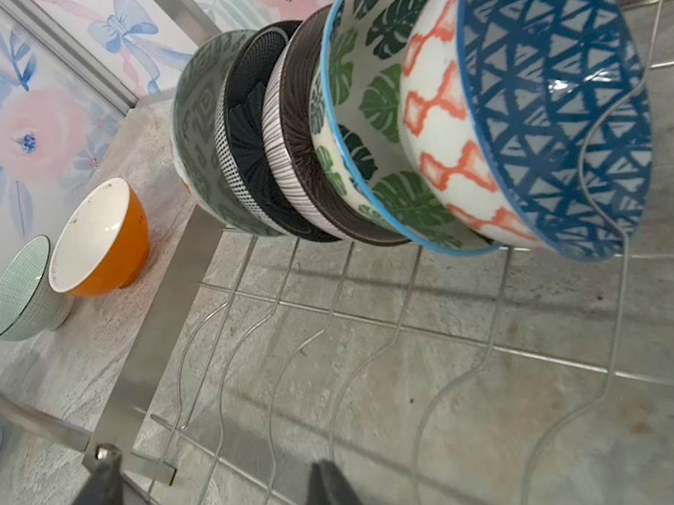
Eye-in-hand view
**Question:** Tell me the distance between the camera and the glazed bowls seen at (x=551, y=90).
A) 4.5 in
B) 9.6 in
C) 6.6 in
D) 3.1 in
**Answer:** B

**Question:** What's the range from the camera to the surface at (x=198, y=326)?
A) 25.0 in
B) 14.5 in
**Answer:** B

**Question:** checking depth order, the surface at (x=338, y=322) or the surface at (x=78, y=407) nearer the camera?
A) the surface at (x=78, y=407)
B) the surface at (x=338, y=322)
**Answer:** B

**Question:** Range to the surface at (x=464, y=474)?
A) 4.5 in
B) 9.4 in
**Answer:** B

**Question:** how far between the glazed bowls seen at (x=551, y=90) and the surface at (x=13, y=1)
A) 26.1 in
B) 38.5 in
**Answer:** A

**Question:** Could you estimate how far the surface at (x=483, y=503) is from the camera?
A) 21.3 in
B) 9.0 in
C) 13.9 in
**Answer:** B

